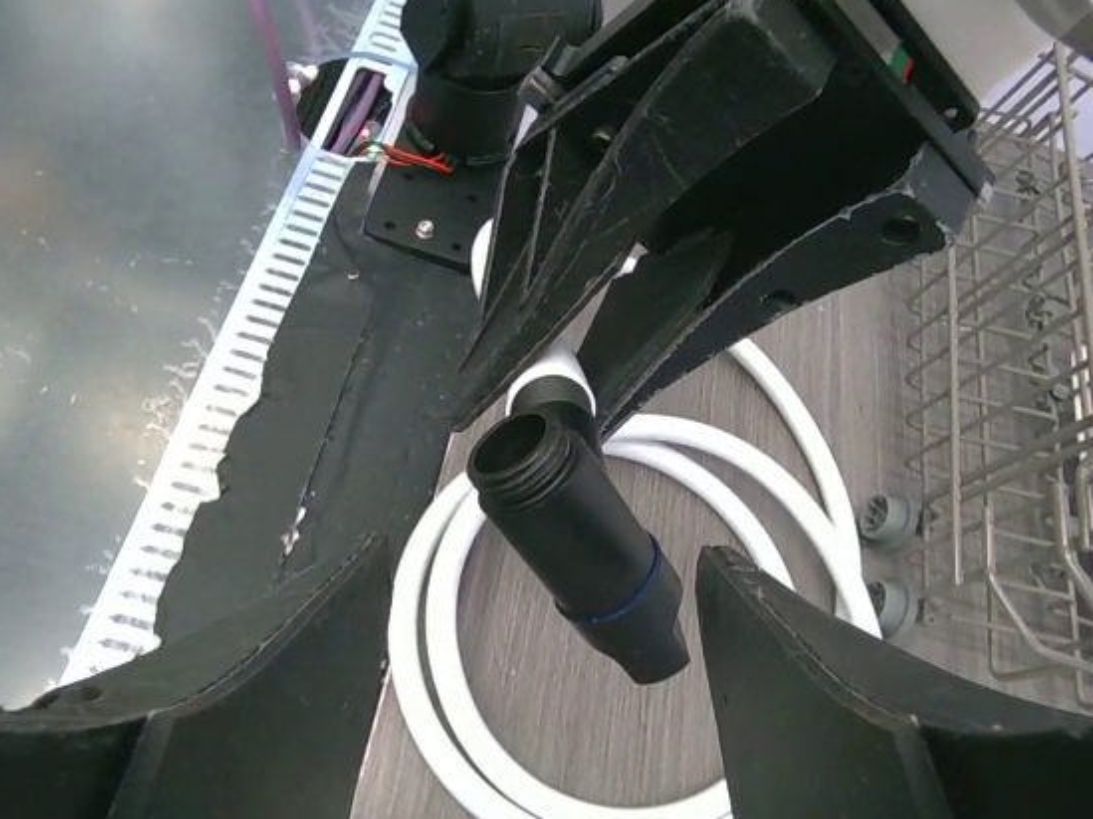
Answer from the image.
Would you say the black fitting near (548, 495) is wider than 1.2 centimetres? Return a boolean. true
